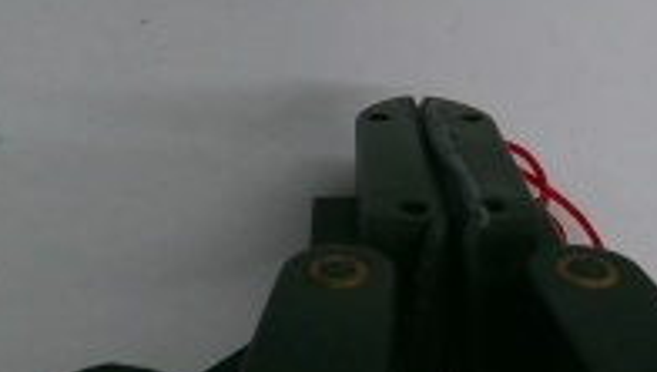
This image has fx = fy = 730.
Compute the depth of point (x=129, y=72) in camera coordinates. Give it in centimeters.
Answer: 11.0 cm
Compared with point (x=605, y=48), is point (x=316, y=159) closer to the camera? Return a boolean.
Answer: true
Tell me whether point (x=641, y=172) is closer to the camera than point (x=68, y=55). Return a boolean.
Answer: false
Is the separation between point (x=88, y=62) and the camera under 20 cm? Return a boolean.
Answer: true
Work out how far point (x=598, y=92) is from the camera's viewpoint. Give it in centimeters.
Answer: 13.7 cm
